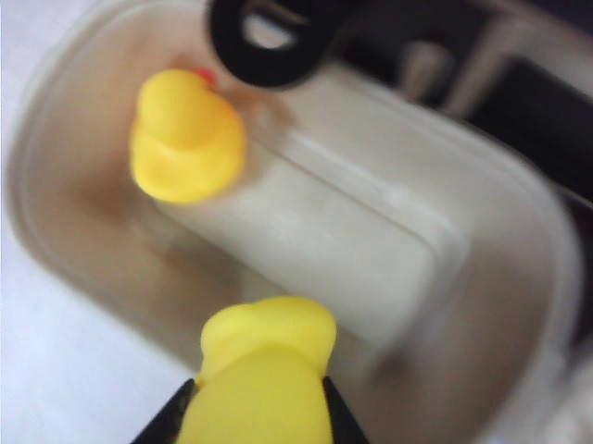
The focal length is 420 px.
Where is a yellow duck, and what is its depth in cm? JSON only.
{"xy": [188, 133], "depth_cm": 15.1}
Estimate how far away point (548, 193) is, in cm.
12.5
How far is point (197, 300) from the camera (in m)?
0.18
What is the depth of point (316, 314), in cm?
9.5
